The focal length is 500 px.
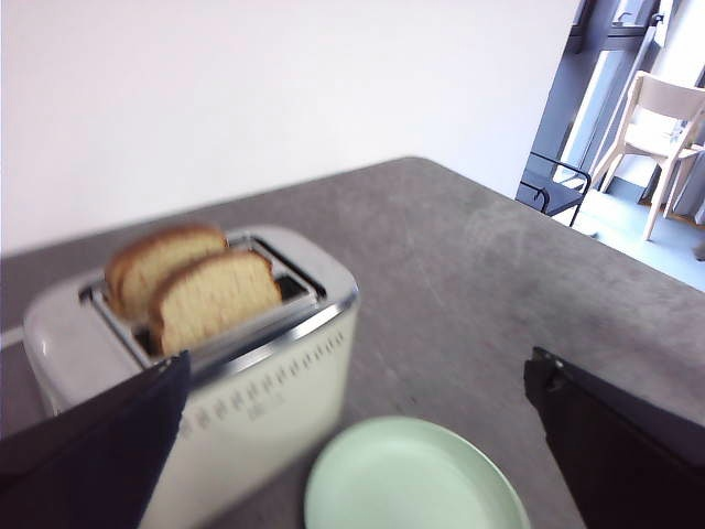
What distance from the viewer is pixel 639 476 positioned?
9.0cm

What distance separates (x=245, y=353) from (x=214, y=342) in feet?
0.081

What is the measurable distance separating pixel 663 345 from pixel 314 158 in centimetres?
71.5

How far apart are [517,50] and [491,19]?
0.196m

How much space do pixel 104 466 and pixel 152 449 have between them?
0.017 meters

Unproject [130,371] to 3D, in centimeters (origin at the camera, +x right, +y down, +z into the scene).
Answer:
(-15.2, 7.1, 33.3)

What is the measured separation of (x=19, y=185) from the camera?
0.681 meters

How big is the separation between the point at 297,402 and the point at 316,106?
697 millimetres

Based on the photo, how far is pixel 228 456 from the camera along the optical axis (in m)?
0.400

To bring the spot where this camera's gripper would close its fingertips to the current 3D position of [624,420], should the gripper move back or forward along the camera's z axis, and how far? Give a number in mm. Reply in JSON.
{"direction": "back", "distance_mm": 39}

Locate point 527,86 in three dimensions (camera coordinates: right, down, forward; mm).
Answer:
(513, -552, 1551)

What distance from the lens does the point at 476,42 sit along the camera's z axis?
4.083 feet

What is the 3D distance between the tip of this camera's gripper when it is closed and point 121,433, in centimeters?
5.8

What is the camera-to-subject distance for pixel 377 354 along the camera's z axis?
2.126 feet

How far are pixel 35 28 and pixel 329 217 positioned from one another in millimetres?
515

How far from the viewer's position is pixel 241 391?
0.371 metres

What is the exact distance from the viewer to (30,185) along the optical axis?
0.691 metres

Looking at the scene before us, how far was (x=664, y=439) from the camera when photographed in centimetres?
8.5

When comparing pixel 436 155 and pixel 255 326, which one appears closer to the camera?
pixel 255 326

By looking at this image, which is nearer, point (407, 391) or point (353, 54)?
point (407, 391)

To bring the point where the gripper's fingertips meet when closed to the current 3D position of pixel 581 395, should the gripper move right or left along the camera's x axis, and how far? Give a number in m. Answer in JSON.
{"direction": "right", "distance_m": 0.047}

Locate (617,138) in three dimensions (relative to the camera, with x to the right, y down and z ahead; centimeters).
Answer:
(157.4, -77.9, 308.7)

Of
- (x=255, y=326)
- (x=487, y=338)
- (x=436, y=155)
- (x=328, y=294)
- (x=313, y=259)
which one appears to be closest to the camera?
(x=255, y=326)

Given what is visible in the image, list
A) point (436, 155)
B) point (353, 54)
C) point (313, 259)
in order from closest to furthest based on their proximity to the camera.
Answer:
point (313, 259), point (353, 54), point (436, 155)

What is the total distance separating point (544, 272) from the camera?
2.891 feet

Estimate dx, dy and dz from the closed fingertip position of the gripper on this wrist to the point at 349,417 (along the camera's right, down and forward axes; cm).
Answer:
(-1.2, 14.3, 42.6)

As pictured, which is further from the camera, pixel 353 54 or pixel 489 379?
pixel 353 54
